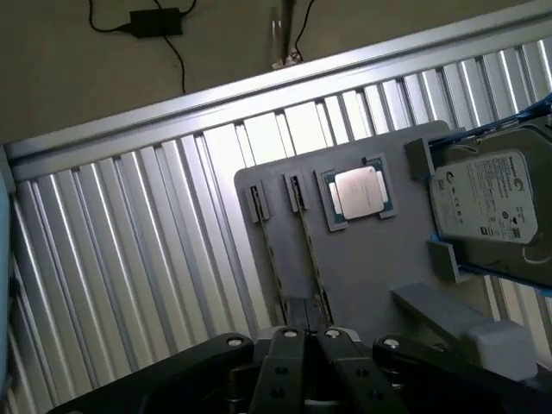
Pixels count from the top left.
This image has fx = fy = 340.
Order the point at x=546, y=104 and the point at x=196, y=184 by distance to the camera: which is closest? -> The point at x=546, y=104 is closest.
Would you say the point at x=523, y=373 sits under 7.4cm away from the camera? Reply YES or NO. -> NO
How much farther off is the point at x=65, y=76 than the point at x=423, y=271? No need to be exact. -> I'd say 83cm.
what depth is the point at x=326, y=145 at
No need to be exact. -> Roughly 32cm from the viewpoint.
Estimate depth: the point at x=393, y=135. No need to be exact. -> Somewhere near 32cm.
